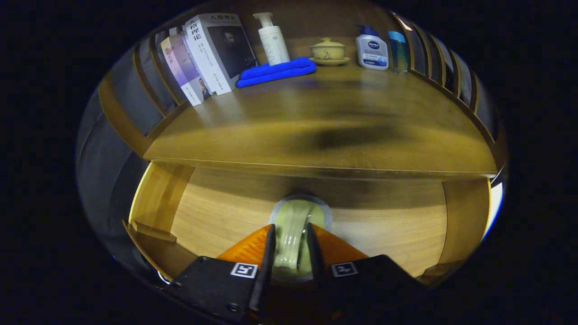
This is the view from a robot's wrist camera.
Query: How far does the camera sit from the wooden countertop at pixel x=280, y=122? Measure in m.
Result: Approx. 0.115 metres
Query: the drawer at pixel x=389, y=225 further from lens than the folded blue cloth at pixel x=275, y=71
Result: No
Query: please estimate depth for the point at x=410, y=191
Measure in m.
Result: Approx. 0.152 metres
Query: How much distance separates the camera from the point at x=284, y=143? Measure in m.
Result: Approx. 0.098 metres
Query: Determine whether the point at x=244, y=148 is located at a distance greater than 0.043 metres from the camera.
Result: Yes
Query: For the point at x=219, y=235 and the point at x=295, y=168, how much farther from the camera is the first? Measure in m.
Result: Approx. 0.090 metres
